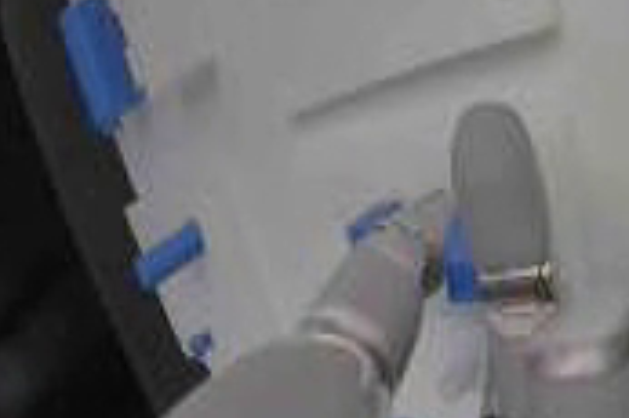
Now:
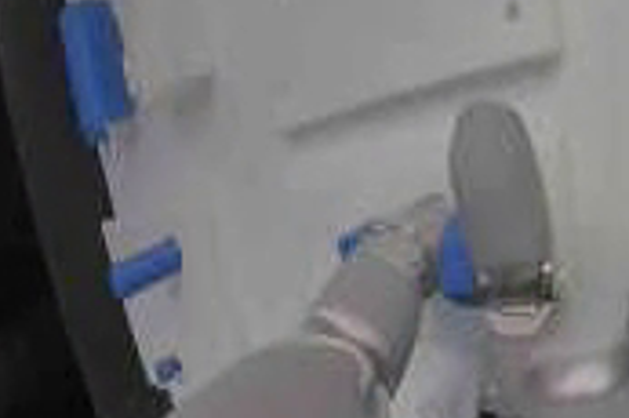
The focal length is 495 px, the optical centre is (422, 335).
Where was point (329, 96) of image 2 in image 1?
[328, 81]
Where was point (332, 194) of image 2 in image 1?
[341, 175]
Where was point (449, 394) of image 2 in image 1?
[464, 369]
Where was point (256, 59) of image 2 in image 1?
[255, 45]
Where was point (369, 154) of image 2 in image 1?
[373, 135]
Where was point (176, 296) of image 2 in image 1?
[202, 278]
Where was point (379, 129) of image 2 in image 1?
[382, 110]
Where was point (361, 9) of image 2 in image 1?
out of view
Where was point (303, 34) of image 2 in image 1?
[297, 20]
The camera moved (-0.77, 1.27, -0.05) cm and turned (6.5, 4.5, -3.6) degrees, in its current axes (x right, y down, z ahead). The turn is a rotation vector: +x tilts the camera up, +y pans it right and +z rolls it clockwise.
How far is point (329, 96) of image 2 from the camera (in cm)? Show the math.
Same point in image 1: (328, 81)
Lens distortion: too large to triangulate
Depth by eye ≈ 15.4 cm
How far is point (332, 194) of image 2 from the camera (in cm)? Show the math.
Same point in image 1: (341, 175)
Lens distortion: too large to triangulate
Depth by eye ≈ 17.8 cm
